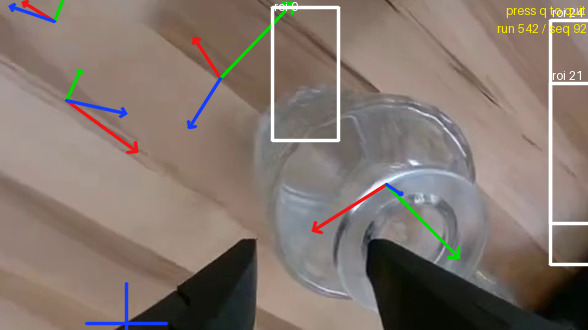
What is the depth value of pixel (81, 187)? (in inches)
6.7 inches.
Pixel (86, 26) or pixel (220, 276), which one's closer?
Pixel (220, 276).
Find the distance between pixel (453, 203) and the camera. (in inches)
5.1 inches.
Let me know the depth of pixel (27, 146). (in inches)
6.3 inches.
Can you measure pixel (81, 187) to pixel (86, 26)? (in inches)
2.6 inches.
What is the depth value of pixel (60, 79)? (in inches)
6.1 inches.
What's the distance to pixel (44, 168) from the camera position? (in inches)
6.5 inches.
